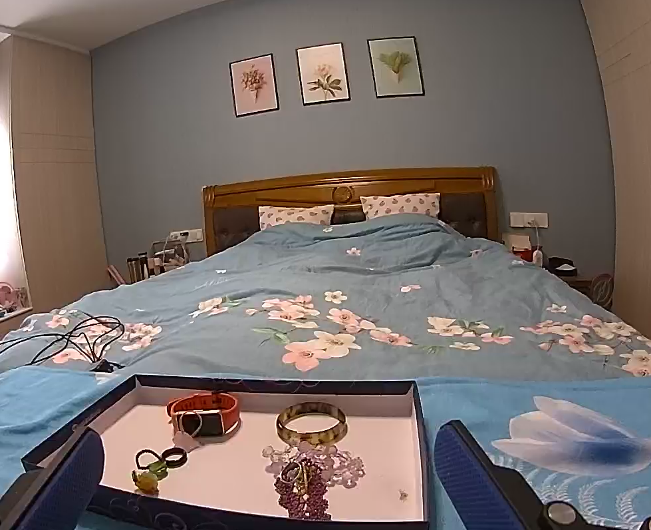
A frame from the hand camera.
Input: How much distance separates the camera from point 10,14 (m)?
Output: 1.61 m
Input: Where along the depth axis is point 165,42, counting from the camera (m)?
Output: 2.49 m
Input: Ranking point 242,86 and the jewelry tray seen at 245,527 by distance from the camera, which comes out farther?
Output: point 242,86
